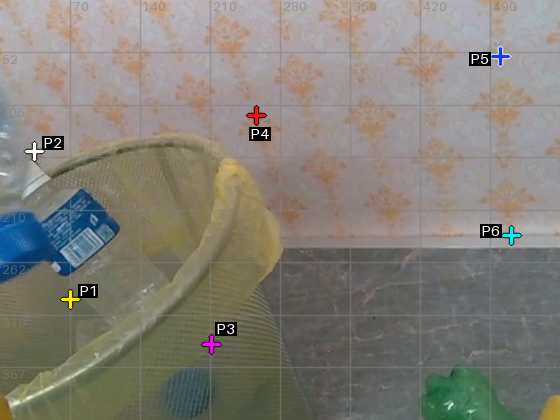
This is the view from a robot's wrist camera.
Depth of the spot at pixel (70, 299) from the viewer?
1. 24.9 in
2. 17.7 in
2
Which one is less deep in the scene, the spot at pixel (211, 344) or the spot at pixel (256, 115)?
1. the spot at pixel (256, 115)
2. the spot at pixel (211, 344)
2
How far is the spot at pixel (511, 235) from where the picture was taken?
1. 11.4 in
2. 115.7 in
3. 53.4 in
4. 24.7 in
4
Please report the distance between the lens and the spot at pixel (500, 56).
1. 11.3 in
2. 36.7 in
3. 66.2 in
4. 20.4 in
4
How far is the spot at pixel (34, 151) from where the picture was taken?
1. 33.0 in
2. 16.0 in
1
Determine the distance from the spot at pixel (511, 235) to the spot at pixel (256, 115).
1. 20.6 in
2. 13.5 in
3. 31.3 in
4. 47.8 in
2
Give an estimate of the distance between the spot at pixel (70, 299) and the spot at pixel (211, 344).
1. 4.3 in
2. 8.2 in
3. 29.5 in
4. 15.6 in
2
